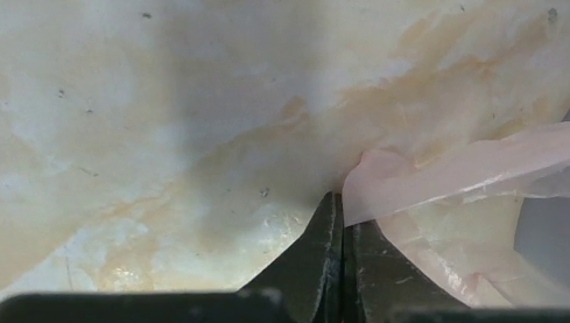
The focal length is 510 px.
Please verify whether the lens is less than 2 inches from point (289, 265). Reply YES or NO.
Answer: NO
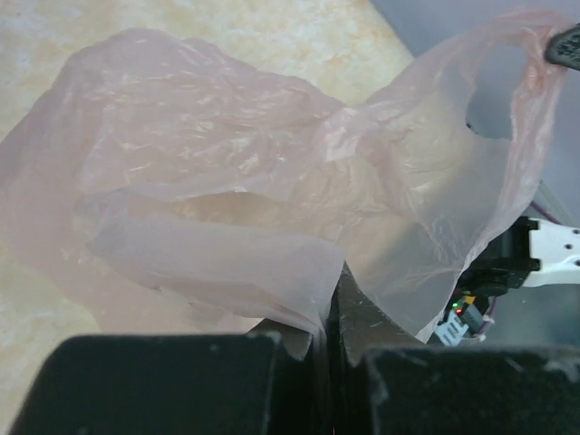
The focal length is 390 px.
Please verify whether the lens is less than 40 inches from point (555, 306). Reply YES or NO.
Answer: YES
